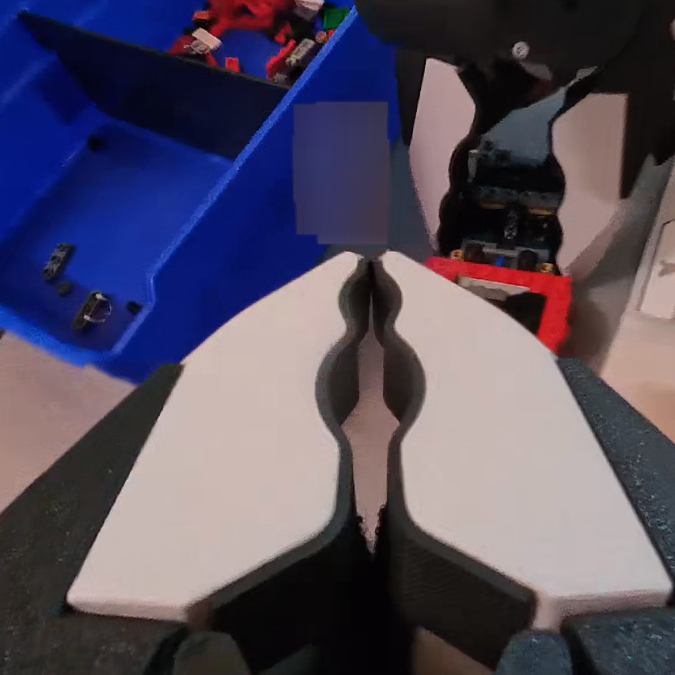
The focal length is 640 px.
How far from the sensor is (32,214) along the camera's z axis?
0.379 meters

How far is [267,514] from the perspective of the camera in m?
0.075

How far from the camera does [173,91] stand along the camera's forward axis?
0.322 metres

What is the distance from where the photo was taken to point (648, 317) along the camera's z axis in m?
0.253

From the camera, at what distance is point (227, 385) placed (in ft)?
0.306

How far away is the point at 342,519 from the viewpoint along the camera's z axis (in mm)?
74

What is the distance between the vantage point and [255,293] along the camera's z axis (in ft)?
0.906

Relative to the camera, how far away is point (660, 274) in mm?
270
